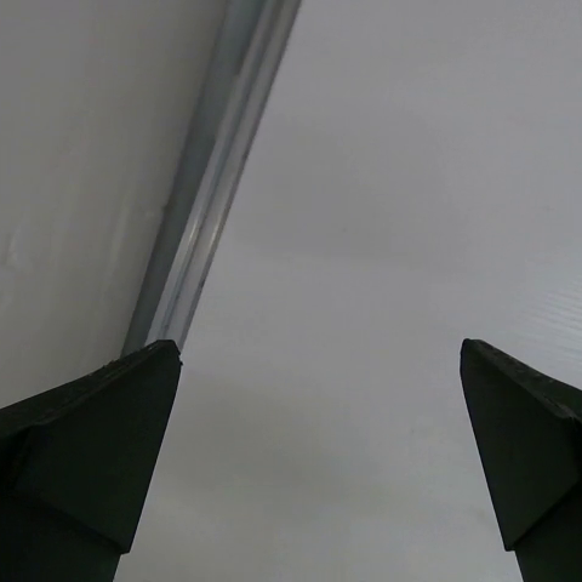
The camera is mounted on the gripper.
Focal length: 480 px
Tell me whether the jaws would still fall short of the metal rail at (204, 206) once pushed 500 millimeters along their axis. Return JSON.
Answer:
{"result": false}
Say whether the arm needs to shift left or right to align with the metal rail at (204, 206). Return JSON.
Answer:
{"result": "left"}
